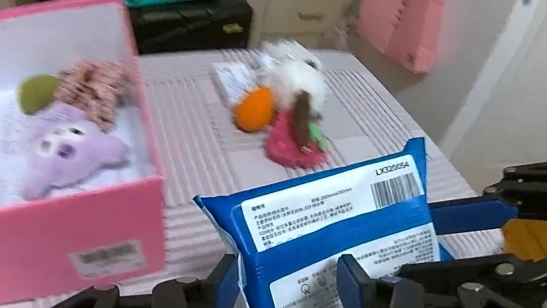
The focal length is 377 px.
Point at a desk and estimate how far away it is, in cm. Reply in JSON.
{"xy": [190, 126], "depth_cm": 39.7}
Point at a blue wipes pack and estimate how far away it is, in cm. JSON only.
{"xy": [326, 237], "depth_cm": 16.8}
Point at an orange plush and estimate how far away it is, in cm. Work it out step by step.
Pixel: (253, 108)
Opposite edges: (234, 122), (274, 100)
Size in the image = √((274 - 234)² + (122 - 100)²) = 46 px
Real size ≈ 4.8 cm
Depth = focal length · real size / size in the image = 377 · 4.8 / 46 = 39.3 cm
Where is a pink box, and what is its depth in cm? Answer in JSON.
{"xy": [28, 186], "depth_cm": 26.2}
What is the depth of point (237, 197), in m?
0.16
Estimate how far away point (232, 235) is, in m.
0.16
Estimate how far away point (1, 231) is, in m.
0.17
